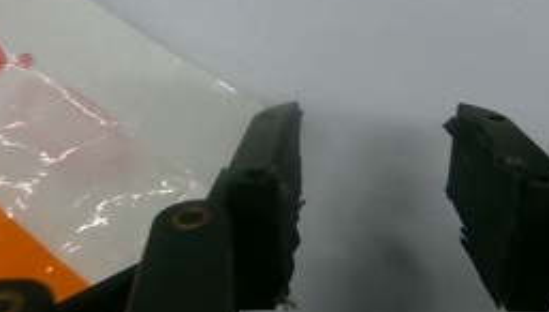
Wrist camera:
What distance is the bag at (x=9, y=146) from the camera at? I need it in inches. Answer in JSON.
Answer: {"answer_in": 5.6}
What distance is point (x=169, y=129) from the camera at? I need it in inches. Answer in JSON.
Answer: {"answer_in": 5.8}
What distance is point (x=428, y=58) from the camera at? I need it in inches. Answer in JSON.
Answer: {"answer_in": 6.1}
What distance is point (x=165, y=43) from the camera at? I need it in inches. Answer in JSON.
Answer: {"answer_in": 6.5}
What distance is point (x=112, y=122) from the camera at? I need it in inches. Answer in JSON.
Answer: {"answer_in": 5.8}
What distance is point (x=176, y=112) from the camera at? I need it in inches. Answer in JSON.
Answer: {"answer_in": 5.8}
